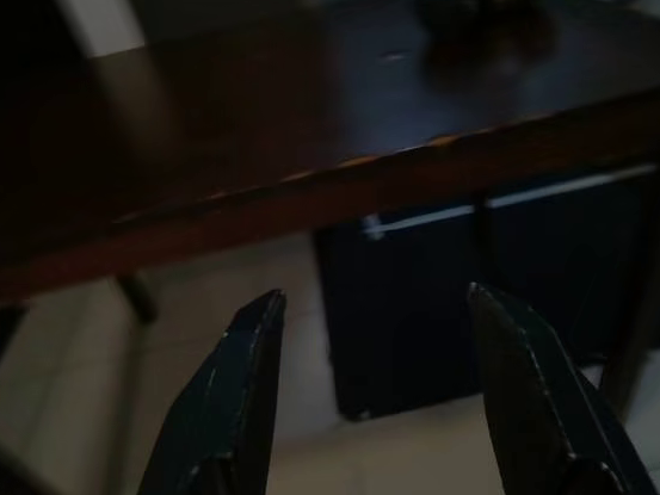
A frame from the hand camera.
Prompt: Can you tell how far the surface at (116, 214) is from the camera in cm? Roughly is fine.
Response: 45

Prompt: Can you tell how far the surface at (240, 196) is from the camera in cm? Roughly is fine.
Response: 45

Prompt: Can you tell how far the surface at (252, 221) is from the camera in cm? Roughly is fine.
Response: 46

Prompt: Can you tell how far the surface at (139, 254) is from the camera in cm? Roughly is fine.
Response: 47

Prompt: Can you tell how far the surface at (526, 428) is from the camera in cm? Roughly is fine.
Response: 8

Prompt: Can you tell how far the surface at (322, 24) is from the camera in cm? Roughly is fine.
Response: 84

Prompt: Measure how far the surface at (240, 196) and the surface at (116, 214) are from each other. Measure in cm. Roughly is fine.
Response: 12

